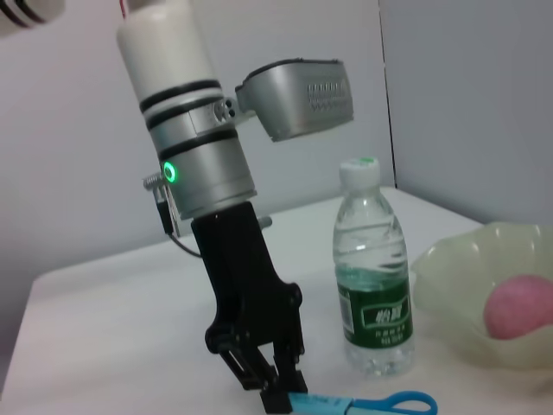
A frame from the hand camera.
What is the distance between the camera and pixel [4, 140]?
Maybe 749 mm.
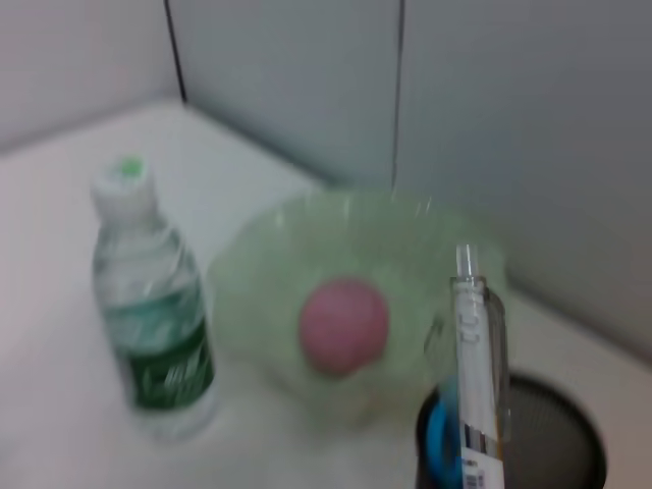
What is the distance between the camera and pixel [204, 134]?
Maybe 757 mm.
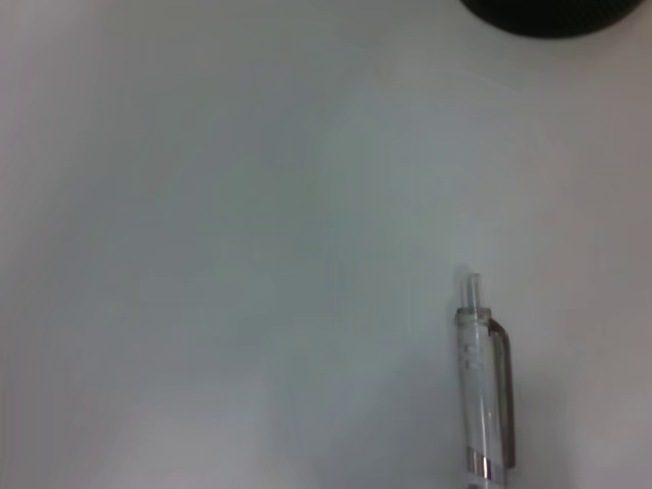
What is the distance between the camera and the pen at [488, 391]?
Maybe 195 mm.
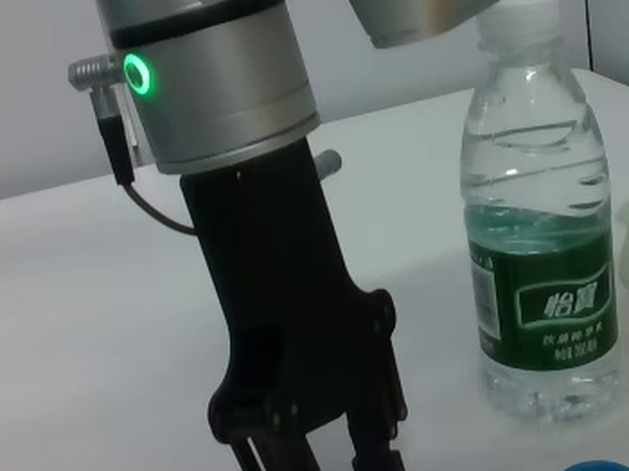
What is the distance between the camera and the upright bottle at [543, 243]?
Maybe 420 mm.
